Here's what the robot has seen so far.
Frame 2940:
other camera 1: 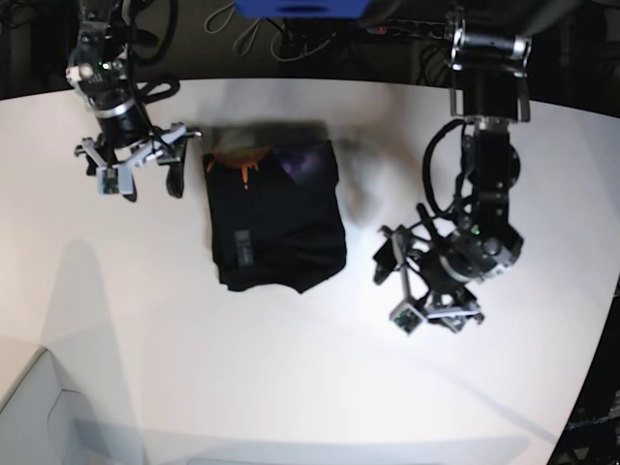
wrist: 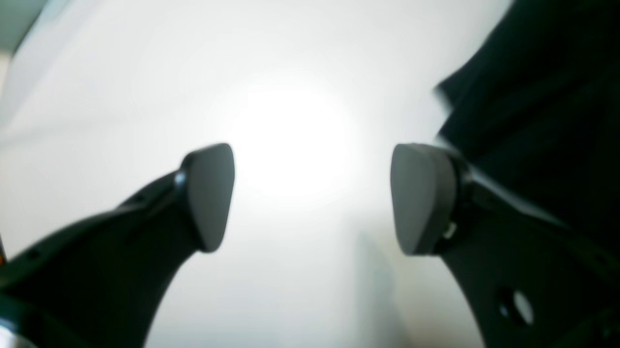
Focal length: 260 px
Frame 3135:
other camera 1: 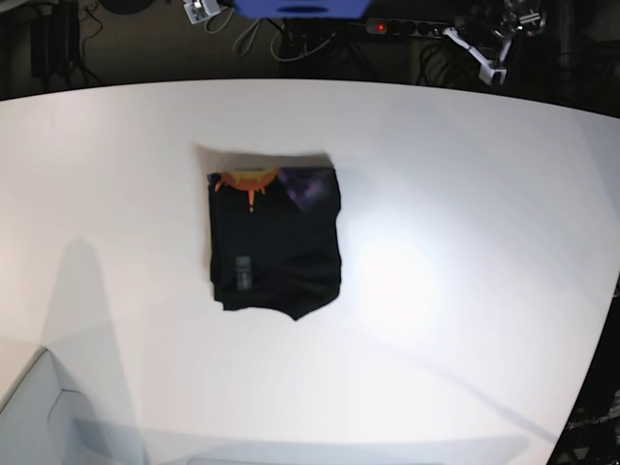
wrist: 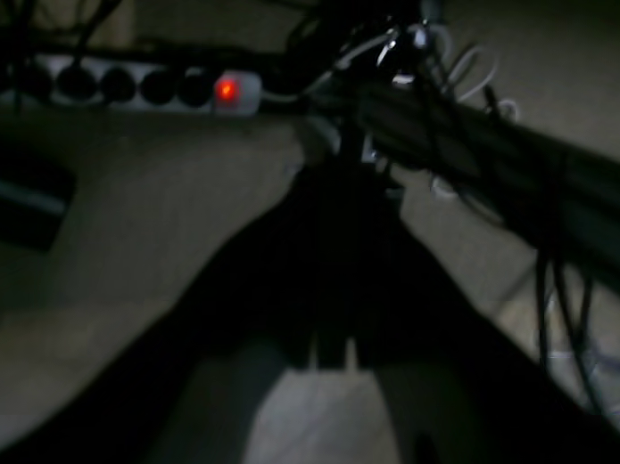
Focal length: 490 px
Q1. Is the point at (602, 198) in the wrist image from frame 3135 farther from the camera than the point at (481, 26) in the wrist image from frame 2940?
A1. yes

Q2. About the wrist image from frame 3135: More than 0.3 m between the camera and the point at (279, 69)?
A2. yes

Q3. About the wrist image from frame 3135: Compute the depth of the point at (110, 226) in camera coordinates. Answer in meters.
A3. 0.687 m

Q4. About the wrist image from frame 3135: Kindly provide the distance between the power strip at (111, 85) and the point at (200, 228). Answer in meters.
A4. 0.256 m

